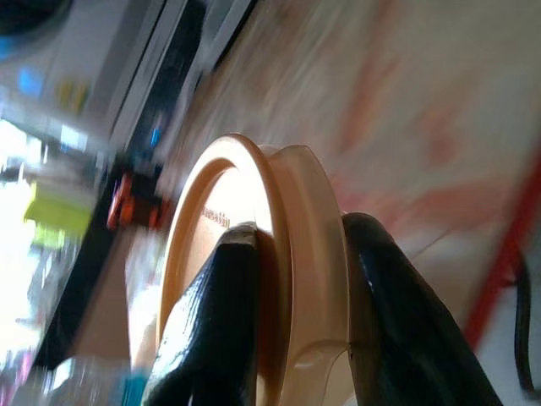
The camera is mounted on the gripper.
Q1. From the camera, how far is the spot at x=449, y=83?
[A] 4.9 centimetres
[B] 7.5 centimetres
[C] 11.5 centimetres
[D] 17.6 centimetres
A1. [D]

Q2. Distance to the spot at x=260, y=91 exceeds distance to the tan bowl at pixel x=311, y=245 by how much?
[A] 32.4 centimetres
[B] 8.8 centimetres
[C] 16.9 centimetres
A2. [A]

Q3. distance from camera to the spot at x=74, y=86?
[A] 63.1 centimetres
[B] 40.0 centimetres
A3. [A]

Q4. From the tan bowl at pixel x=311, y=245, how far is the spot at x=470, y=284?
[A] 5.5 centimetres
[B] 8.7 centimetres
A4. [B]

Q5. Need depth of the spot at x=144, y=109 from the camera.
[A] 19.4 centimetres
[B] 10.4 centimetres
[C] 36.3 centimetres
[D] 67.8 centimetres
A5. [D]

